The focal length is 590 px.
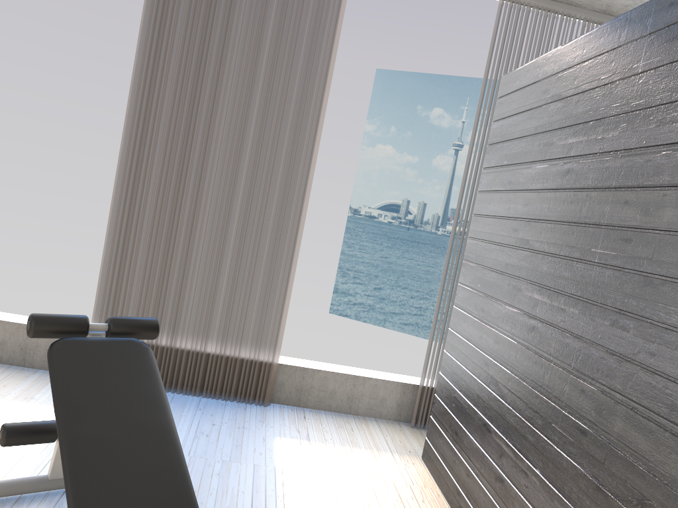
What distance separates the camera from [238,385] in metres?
3.63

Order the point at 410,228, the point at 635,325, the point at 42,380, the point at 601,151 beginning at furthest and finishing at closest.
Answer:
the point at 410,228
the point at 42,380
the point at 601,151
the point at 635,325

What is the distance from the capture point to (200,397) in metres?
3.57

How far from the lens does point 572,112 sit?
2.30 metres

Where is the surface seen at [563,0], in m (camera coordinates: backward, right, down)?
(-3.52, 1.35, -1.52)

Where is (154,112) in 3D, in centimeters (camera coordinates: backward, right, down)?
(-338, -106, -82)

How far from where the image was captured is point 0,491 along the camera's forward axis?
2133 millimetres

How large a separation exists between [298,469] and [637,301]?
181 cm

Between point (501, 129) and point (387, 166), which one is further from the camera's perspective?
point (387, 166)

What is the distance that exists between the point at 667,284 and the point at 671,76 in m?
0.63

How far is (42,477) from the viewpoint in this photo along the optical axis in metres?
2.24

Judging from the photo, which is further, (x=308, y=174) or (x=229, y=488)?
(x=308, y=174)

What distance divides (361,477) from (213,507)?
0.81m

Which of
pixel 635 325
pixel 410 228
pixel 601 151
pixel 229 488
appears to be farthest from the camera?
pixel 410 228

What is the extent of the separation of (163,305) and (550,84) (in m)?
2.41

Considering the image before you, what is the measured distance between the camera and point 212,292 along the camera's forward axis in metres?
3.53

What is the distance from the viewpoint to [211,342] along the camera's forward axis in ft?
11.8

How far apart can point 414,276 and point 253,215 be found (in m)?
30.2

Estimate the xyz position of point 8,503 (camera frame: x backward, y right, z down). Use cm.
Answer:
(-214, -121, 91)

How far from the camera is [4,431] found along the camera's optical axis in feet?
6.82

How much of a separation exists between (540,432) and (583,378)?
324mm

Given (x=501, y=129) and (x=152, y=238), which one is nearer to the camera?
(x=501, y=129)

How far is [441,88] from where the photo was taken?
32.8m
